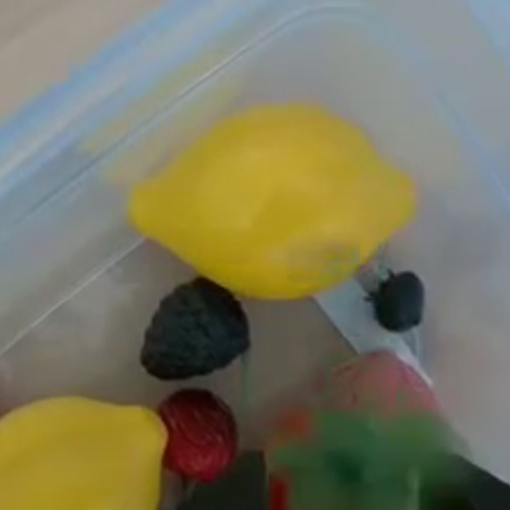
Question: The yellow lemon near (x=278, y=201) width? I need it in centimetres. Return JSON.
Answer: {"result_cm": 4.7}

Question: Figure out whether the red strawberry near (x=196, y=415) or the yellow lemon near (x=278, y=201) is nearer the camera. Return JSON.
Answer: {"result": "yellow lemon"}

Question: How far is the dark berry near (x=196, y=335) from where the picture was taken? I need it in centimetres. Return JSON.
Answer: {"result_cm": 17.5}

